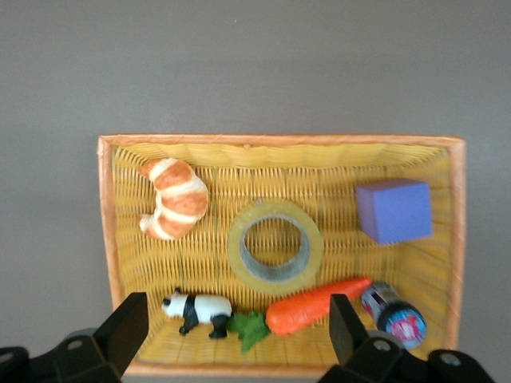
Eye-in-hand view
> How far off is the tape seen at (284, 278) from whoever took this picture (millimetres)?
approximately 375mm
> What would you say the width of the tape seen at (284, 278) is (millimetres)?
approximately 110mm
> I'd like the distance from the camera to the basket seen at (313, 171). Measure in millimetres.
approximately 394mm
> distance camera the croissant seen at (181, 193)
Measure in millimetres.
approximately 349mm
